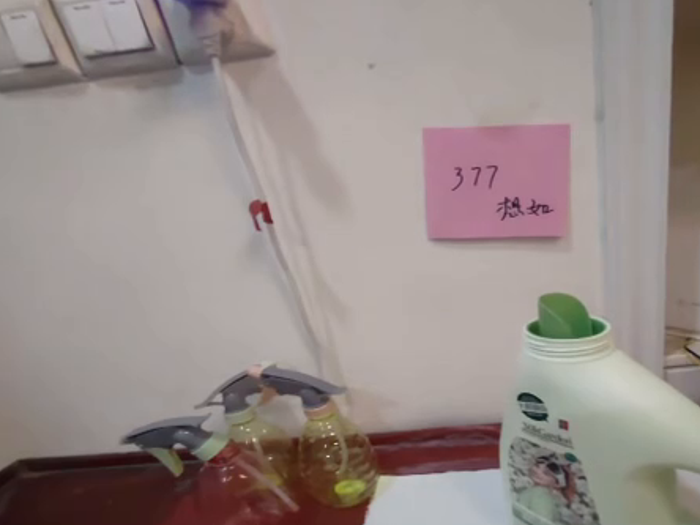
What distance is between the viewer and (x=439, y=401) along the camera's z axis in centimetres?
57.8

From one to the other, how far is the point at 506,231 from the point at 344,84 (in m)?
0.23

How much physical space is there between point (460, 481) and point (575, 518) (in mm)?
178

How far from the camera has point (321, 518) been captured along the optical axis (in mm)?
477

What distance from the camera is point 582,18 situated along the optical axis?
1.411 ft

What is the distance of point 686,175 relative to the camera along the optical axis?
0.73 m

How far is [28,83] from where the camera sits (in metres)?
0.53

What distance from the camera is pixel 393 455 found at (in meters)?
0.55

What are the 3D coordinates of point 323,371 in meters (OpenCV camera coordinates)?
(-0.029, 0.169, 0.580)

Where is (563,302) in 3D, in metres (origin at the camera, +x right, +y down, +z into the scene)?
(0.141, 0.034, 0.307)

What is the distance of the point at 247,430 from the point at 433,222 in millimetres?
350

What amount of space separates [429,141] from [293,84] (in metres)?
0.14

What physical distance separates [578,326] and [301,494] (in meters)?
0.39

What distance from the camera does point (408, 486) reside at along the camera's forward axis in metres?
0.47

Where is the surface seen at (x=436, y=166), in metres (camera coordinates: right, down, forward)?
(0.086, -0.121, 0.486)

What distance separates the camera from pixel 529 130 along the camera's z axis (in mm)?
462

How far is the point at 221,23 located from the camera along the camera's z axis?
465mm
